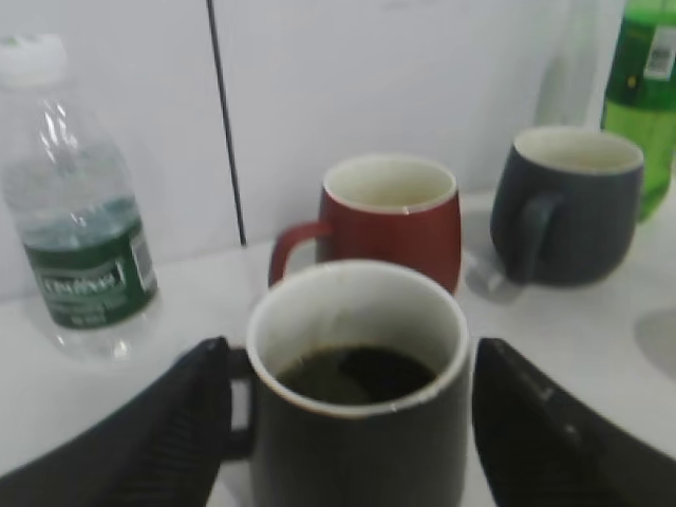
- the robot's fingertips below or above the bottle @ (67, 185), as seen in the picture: Below
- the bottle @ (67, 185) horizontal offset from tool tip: Left 13.5 cm
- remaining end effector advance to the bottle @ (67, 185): 14.6 cm
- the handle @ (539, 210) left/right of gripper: Right
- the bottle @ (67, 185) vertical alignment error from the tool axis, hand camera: Up 0.7 cm
